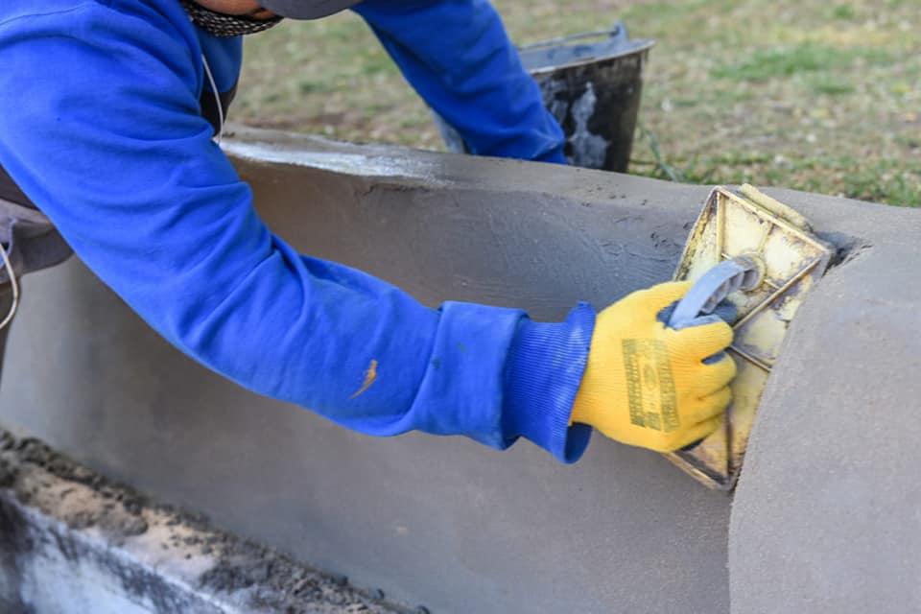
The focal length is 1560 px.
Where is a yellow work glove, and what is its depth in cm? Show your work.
Pixel: (655, 373)
Opposite edges: (625, 442), (690, 285)
Apparent size = sqrt((690 - 625)**2 + (442 - 285)**2) = 170 px
True size ~ 13.4 cm
Distance from the camera = focal length * true size / apparent size = 1560 * 13.4 / 170 = 123.0 cm
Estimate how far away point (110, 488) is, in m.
1.939
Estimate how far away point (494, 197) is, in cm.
146.9
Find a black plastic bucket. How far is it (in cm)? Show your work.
Pixel: (587, 93)
Opposite edges: (453, 151), (654, 43)
Apparent size = sqrt((654 - 453)**2 + (151 - 43)**2) = 228 px
True size ~ 27.5 cm
Distance from the camera = focal length * true size / apparent size = 1560 * 27.5 / 228 = 188.2 cm
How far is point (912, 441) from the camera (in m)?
1.126
